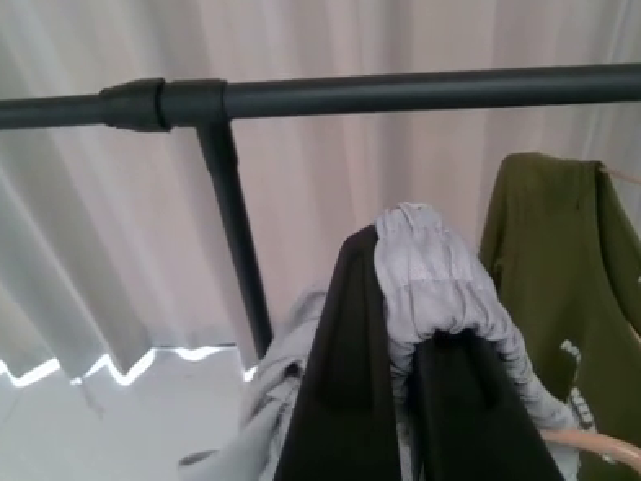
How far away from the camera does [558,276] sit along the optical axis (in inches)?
19.70

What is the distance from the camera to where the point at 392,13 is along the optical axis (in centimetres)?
94.1

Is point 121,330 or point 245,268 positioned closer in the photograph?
point 245,268

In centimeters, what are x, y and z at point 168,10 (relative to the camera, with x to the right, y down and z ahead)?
(-27.5, -41.7, 97.6)

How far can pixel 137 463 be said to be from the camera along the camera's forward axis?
54.85 inches

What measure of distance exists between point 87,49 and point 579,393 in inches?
40.35

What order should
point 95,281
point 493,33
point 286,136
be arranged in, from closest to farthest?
point 493,33
point 286,136
point 95,281

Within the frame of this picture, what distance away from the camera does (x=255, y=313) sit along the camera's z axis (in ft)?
1.655

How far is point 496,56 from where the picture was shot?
98.1 centimetres

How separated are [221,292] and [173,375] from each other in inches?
15.10

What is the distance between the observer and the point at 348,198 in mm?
1258

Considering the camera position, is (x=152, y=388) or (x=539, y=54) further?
(x=152, y=388)

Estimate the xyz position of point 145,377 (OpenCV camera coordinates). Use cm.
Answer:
(-53.0, 41.9, 160.1)

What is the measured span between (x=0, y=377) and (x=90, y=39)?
3.789 feet

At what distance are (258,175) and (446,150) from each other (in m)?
0.433

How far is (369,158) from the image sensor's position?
1.173 meters

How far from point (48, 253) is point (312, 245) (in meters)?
0.683

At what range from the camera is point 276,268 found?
4.703 feet

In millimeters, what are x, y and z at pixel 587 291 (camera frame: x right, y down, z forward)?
(243, 46, 465)

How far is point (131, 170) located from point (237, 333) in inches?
20.61

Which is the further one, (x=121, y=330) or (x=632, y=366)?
(x=121, y=330)

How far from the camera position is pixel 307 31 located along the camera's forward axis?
3.224 ft

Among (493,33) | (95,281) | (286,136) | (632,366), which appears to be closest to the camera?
(632,366)
